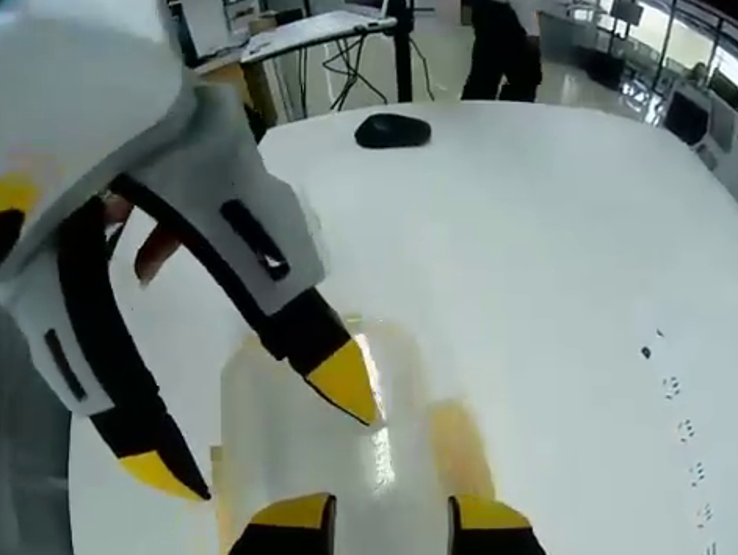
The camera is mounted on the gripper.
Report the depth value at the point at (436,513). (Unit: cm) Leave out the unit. 16.6
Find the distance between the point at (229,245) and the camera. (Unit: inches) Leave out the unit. 3.5
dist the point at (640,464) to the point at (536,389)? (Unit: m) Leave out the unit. 0.112
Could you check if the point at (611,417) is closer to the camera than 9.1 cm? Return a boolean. false
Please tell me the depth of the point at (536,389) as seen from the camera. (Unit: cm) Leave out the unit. 20.8
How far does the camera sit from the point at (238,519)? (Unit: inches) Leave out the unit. 6.8
